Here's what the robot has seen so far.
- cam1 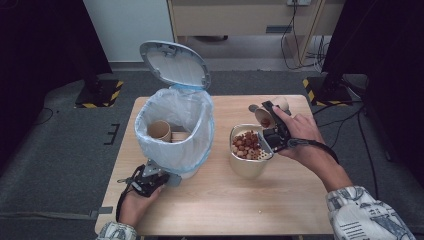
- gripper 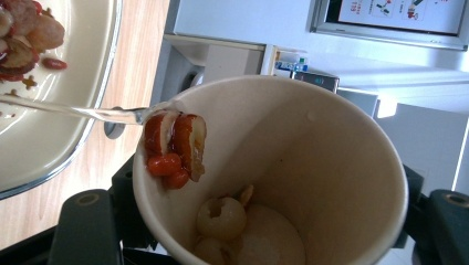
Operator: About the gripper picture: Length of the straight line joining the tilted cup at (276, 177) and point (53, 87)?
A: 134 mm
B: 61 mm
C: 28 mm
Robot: A: 134 mm
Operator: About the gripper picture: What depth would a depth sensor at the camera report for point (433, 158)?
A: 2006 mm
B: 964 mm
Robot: A: 2006 mm
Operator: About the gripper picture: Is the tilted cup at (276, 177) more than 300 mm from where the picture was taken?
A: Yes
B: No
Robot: B: No
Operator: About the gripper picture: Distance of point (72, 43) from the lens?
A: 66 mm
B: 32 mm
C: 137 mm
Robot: C: 137 mm
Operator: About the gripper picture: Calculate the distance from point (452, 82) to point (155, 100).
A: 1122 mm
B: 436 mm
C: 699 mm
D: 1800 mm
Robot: D: 1800 mm
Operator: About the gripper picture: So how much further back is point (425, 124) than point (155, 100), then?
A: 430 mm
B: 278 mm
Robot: A: 430 mm
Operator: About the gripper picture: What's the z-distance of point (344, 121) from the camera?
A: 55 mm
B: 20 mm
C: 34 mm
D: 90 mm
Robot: D: 90 mm
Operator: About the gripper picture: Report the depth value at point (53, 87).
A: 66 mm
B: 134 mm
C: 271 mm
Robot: B: 134 mm
